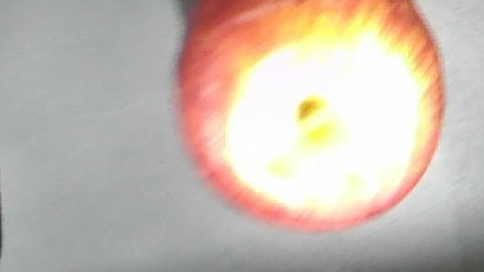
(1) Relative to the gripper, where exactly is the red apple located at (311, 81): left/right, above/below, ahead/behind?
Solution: The fingertips need to go 12 millimeters to the right, 2 millimeters up and 49 millimeters forward.
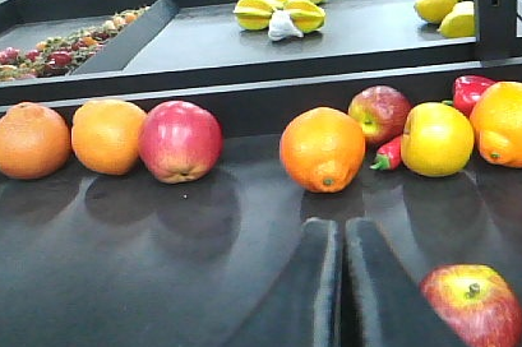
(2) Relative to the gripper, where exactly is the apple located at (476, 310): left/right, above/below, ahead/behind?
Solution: The fingertips need to go 83 millimeters to the right, 195 millimeters down and 232 millimeters forward.
